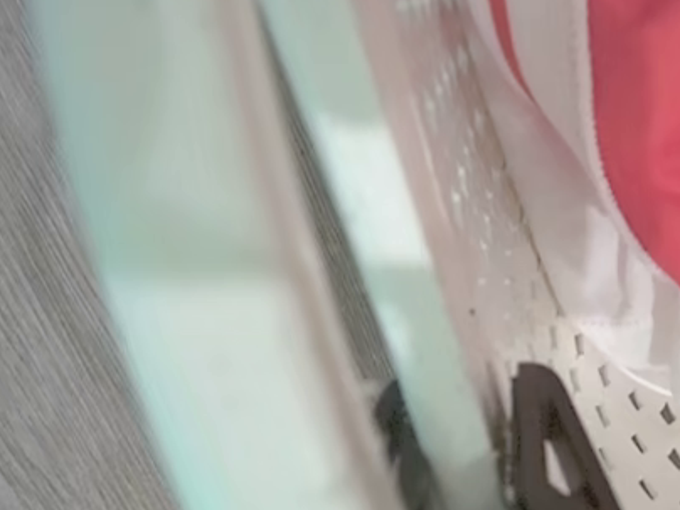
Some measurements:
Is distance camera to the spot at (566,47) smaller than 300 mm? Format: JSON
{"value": true}
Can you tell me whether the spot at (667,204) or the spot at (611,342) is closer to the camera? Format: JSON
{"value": "spot at (667,204)"}
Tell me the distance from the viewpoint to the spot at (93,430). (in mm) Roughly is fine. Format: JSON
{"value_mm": 404}
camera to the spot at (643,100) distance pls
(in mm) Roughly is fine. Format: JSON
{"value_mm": 138}
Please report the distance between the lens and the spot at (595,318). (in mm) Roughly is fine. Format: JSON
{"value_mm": 190}
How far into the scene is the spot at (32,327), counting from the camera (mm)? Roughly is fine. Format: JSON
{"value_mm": 393}
